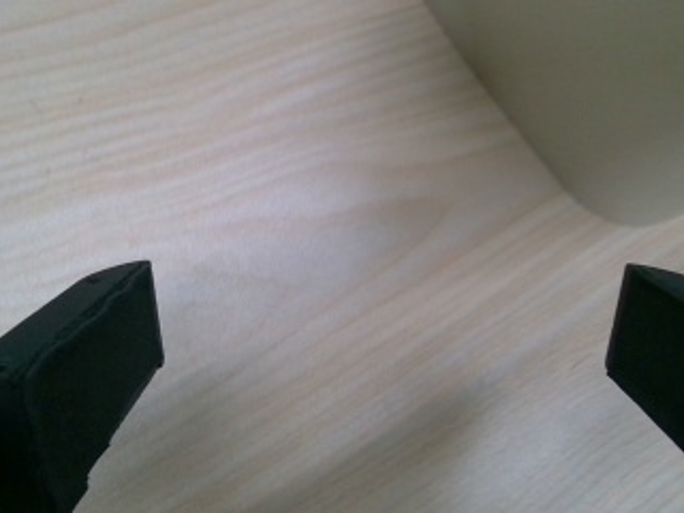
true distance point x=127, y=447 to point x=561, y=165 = 151 millimeters
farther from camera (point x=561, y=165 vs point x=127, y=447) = Point x=561, y=165
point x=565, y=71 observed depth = 136 millimeters
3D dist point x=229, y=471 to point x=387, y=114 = 118 millimeters
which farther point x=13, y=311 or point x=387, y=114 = Point x=387, y=114
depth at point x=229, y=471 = 104 millimeters
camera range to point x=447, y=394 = 120 millimeters
